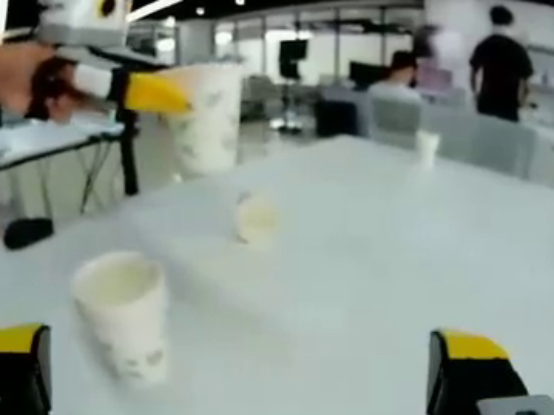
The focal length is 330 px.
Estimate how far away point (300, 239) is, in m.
0.48
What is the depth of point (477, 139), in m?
0.84
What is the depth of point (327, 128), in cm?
433.2
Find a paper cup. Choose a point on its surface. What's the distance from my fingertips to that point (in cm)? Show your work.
Where the fingertips would meet: at (263, 321), depth: about 12.8 cm
Paper cup: at (206, 133), depth: about 24.1 cm
Ahead = object depth - fingertip depth = 24.1 - 12.8 = 11.3 cm
Right of the fingertips: about -3.4 cm
Down from the fingertips: about -9.6 cm
Straight-line distance = sqrt(ahead^2 + right^2 + down^2) = sqrt(11.3^2 + (-3.4)^2 + (-9.6)^2) = 15.2 cm
